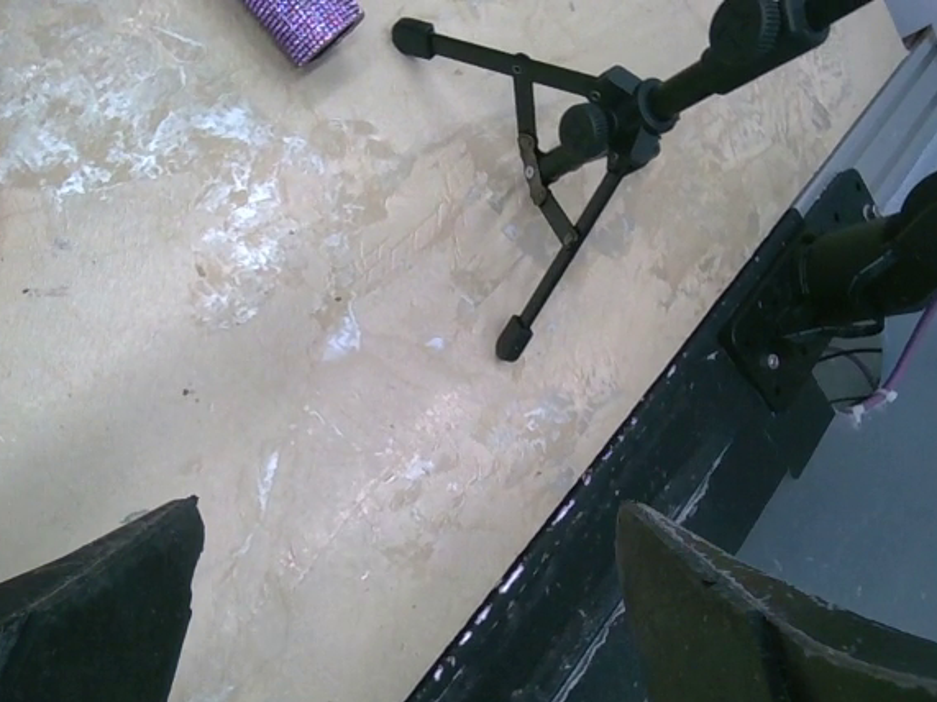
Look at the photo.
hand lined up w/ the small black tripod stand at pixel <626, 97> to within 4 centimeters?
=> No
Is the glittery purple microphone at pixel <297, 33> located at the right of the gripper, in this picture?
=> No
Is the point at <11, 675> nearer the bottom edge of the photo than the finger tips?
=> Yes.
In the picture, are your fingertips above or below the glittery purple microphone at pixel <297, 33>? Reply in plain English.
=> In the picture, the fingertips are below the glittery purple microphone at pixel <297, 33>.
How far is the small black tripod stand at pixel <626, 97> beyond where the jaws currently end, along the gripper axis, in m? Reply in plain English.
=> Measured along the approach axis, the fingertips are short of the small black tripod stand at pixel <626, 97> by 0.203 meters.
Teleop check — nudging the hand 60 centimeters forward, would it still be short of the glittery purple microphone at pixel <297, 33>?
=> No
